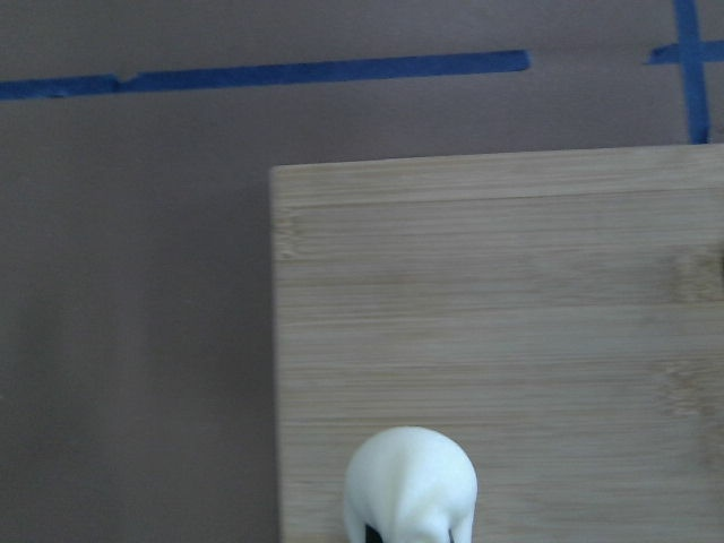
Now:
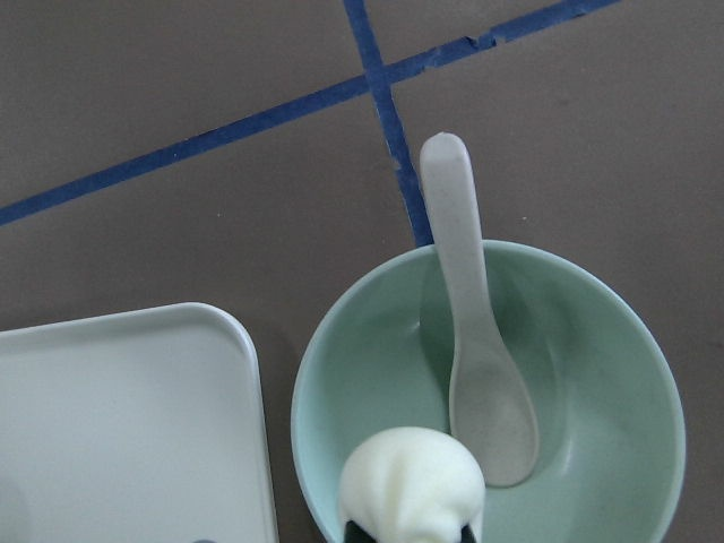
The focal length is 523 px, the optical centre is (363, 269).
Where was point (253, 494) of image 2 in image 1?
out of view
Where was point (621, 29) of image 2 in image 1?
[88, 123]
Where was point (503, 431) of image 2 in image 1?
out of view
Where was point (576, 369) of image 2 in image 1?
out of view
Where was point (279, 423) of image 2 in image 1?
out of view
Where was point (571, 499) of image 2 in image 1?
out of view
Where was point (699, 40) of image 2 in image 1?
[147, 154]
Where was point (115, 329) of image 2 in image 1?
out of view
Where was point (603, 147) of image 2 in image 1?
[35, 229]
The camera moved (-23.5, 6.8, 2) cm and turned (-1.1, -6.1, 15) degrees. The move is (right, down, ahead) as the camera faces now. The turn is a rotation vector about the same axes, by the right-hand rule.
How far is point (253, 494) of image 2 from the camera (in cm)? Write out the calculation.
In image 1: out of view, so can't triangulate
Estimated depth: about 25.3 cm
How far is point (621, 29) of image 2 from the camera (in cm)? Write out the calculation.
In image 1: (88, 123)
Lens distortion: small
Without the rotation = (88, 123) rotated by (1.1, 6.1, -15) degrees = (126, 186)
Parallax in x = 126 - 621 = -495 px
Pixels from centre = 126 - 363 = -237 px
Depth = (focal length * move right - pixels from centre * move ahead) / parallax = (523 * (-23.5) - (-237) * 2) / (-495) = (-12290.5 - (-474)) / (-495) = -11816.5 / (-495) = 23.9 cm
